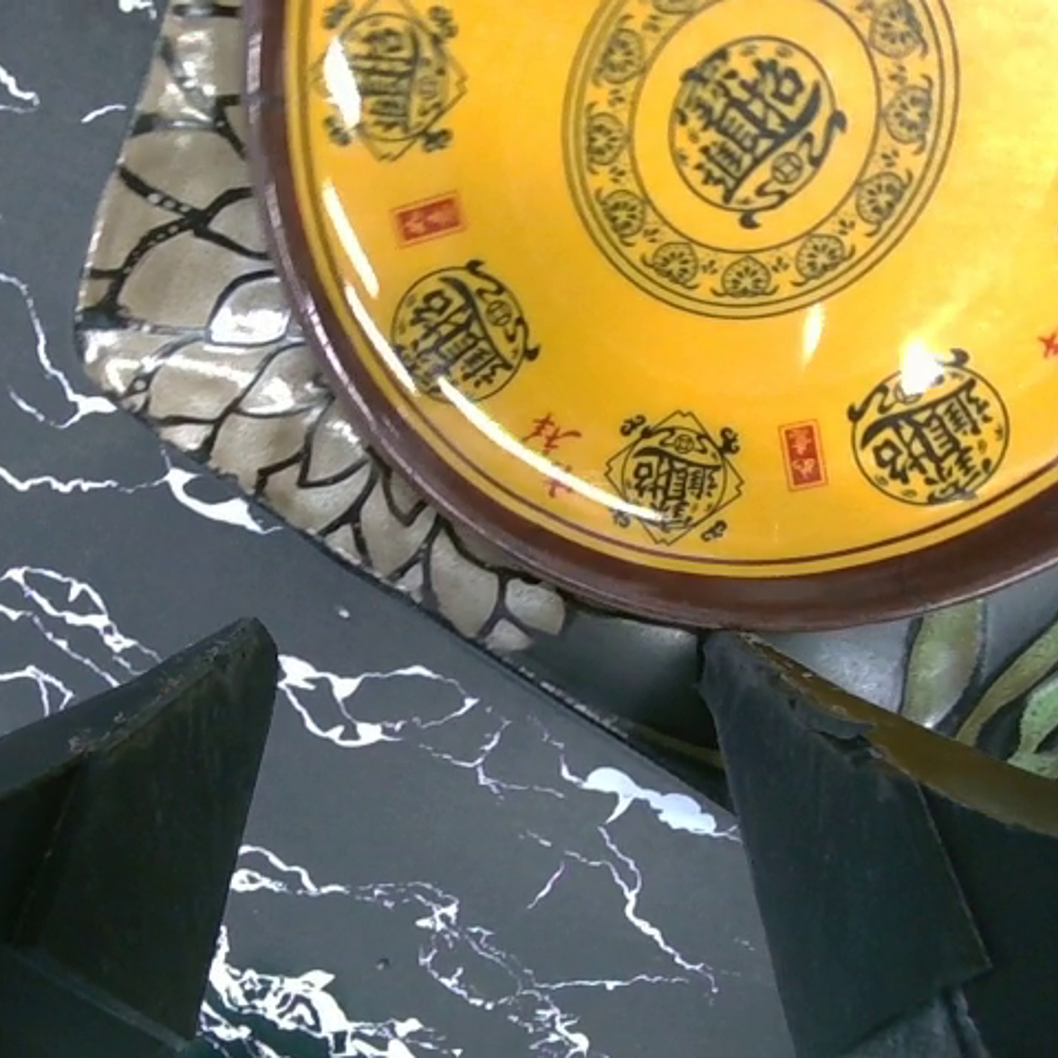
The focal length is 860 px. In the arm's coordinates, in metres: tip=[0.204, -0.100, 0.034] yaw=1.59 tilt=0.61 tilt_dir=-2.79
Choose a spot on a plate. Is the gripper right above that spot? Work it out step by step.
Plate: at (770, 314)
Where the gripper would land: (496, 644)
Error right in the image ≈ 0.041 m
Error up in the image ≈ 0.057 m
Image right, in the arm's axes = (cos(yaw), sin(yaw)) = (cos(1.59), sin(1.59)) = (-0.019, 1.000)
Image up, in the arm's axes = (-sin(yaw), cos(yaw)) = (-1.000, -0.019)
Move = error right · image right + error up · image up = 0.041 · (-0.019, 1.000) + 0.057 · (-1.000, -0.019) = (-0.058, 0.040) m
Goal = tip + move = (0.204, -0.100) + (-0.058, 0.040) = (0.146, -0.060) m
Length of the move = √((-0.058)² + 0.040²) = 0.070 m
Lined up (within 0.02 m)? 0.070 ≥ 0.02, so no
